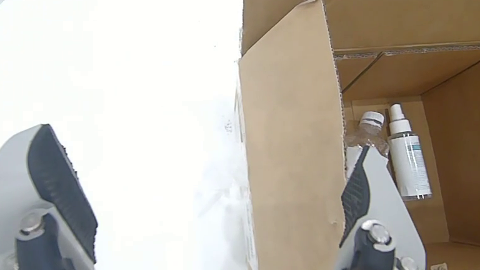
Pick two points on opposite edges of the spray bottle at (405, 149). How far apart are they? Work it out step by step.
Physical span ≈ 13.7 cm
Opposite edges: (394, 104), (417, 199)
Span in pixels = √((417 − 394)² + (199 − 104)²) = 98 px
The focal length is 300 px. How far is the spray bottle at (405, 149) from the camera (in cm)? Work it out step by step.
Depth = focal length × physical span ÷ span in pixels = 300 × 13.7 ÷ 98 = 41.9 cm
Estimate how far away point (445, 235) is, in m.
0.412
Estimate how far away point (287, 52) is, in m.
0.238
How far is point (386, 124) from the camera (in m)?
0.449
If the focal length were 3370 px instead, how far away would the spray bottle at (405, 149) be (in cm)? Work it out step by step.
Depth = focal length × physical span ÷ span in pixels = 3370 × 13.7 ÷ 98 = 471.1 cm
